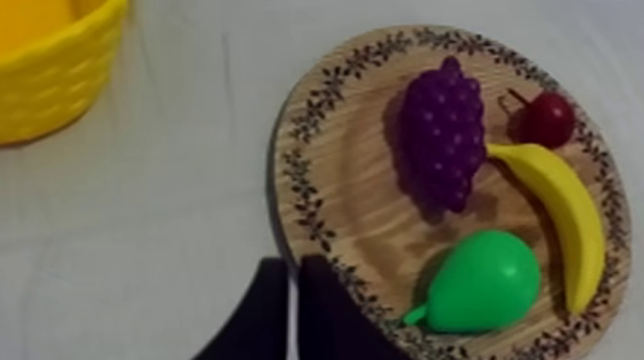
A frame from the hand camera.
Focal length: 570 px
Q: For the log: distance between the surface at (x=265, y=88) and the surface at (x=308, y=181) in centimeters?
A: 9.6
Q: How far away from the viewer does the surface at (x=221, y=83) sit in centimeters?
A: 46.2
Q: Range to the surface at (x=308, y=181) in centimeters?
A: 42.4
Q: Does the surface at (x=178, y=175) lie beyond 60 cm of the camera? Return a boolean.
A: False
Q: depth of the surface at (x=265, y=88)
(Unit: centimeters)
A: 46.8
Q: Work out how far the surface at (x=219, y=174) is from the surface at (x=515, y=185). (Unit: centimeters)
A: 25.1
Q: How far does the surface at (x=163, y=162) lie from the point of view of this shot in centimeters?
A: 41.8
